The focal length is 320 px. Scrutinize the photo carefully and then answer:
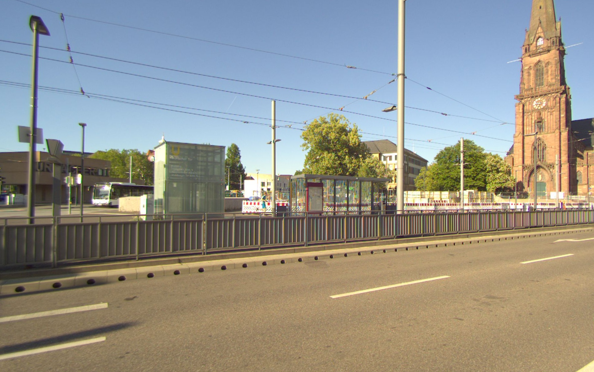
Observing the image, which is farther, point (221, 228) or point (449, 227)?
point (449, 227)

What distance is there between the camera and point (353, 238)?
10.1m

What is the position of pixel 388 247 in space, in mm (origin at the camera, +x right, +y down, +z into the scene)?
(2843, 1845, 9846)

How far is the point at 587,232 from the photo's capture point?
15.0 m

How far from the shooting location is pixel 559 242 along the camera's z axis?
11.3 meters

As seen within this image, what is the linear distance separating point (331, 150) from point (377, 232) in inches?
2401

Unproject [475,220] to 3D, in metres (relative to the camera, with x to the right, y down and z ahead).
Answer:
(7.53, 1.41, 13.26)

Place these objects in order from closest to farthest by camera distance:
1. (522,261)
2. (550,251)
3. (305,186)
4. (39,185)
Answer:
(522,261)
(550,251)
(305,186)
(39,185)

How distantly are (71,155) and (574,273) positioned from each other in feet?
207

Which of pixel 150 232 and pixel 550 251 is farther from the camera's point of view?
pixel 550 251

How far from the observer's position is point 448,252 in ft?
30.1

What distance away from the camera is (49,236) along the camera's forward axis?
6.07 m

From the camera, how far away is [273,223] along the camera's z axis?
28.1 feet

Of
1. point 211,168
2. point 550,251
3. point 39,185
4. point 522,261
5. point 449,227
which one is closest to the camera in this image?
point 522,261

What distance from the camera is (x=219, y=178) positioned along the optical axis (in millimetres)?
19029

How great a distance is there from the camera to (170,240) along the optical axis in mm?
7261

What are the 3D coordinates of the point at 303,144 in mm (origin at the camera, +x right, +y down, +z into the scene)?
(1647, -9507, 75326)

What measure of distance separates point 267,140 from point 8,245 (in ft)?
51.9

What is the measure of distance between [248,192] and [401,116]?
37424 millimetres

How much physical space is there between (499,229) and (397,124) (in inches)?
288

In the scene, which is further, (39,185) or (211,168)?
(39,185)

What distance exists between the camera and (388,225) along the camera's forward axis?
10753mm

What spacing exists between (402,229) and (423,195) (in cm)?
3047
